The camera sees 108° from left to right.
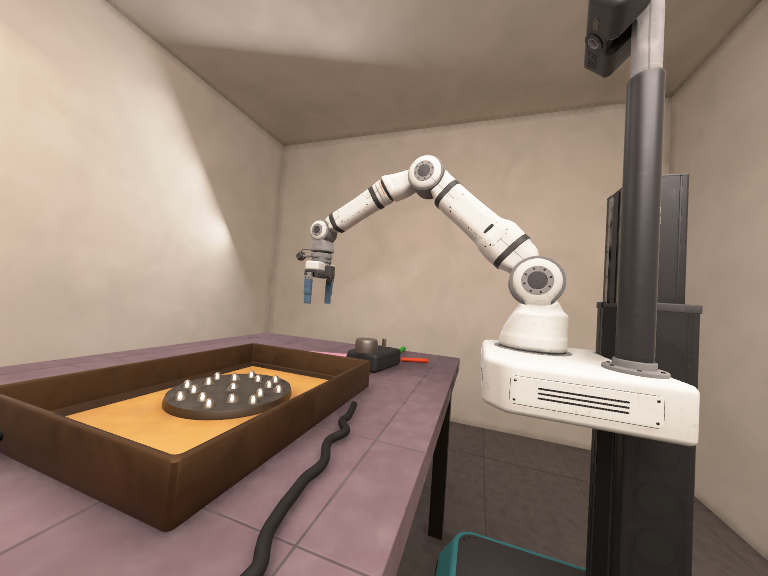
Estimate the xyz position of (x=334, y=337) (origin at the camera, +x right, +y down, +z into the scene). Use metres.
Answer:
(-0.471, 0.471, 2.676)

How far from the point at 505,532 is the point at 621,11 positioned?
168.3 cm

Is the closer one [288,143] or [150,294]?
[150,294]

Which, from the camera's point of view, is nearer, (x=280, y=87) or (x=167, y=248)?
(x=167, y=248)

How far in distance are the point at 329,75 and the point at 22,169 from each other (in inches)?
68.88

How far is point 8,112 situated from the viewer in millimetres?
1276

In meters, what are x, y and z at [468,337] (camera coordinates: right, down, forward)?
(0.688, 0.403, 2.290)

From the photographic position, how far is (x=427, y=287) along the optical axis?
242.1cm

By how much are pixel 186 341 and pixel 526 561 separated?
7.673ft

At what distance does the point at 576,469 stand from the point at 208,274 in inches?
114.71

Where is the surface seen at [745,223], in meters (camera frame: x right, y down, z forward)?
(1.732, -0.309, 1.348)

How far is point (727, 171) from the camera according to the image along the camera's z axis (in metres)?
1.467

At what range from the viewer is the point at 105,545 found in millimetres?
253

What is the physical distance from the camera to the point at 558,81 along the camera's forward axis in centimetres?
189.3

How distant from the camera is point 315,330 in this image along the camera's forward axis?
2746 mm

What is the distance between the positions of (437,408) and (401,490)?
11.81 inches

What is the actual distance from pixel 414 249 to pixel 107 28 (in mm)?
2321

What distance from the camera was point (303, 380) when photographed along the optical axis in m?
0.710

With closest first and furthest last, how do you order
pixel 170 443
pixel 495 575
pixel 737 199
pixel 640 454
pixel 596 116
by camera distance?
pixel 170 443 → pixel 640 454 → pixel 495 575 → pixel 737 199 → pixel 596 116

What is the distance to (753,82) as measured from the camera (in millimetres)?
1351

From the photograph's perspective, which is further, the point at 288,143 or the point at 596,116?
the point at 288,143

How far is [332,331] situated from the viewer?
2.687m

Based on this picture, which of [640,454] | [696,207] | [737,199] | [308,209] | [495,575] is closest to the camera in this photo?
[640,454]
